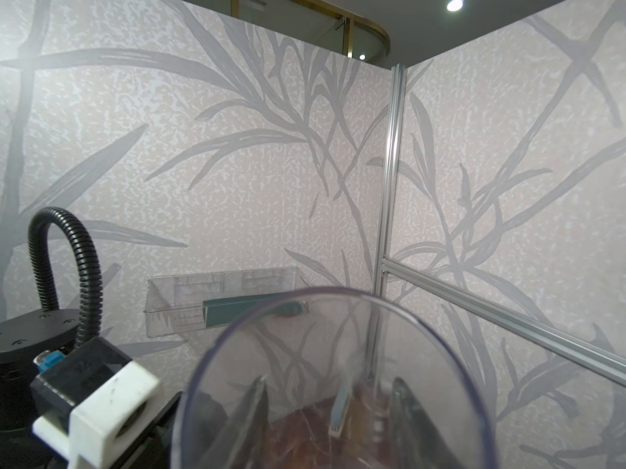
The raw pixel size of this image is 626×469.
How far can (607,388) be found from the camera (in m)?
0.420

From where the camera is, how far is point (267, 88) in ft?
2.071

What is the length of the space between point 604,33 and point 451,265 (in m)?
0.475

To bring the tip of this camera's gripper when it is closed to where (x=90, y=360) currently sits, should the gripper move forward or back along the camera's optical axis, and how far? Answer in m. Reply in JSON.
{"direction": "forward", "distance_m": 0.046}

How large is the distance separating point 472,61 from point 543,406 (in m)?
0.701

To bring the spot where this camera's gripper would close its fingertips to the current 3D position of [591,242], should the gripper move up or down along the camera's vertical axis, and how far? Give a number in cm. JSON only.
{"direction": "up", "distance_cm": 3.8}

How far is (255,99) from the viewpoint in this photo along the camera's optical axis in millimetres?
626

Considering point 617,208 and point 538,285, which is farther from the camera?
point 538,285

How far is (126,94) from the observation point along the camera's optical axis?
0.527m

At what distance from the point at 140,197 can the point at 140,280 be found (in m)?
0.168

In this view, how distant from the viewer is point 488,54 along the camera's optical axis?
21.83 inches

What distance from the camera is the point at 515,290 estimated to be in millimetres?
538

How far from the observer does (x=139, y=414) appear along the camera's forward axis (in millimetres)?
137

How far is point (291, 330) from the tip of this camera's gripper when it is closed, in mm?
22

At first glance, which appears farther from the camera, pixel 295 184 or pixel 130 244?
pixel 295 184

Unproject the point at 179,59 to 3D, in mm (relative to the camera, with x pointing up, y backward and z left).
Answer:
(333, -551, 269)

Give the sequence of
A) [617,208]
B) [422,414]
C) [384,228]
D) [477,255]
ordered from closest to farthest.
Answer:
[422,414] → [617,208] → [477,255] → [384,228]

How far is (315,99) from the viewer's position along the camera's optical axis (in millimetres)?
687

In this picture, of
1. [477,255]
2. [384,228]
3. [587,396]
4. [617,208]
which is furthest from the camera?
[384,228]

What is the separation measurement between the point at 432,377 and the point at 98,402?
0.147 meters

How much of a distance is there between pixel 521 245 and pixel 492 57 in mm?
380

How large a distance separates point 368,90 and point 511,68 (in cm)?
34.4

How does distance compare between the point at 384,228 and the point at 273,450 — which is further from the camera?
the point at 384,228

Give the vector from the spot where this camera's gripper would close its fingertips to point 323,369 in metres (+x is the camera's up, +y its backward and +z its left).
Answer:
(0.004, -0.003, -0.001)

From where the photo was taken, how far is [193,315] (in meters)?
0.658

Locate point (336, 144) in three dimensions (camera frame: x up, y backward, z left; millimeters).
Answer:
(237, -740, -68)

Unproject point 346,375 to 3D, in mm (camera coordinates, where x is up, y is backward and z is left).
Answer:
(-49, -97, -13)
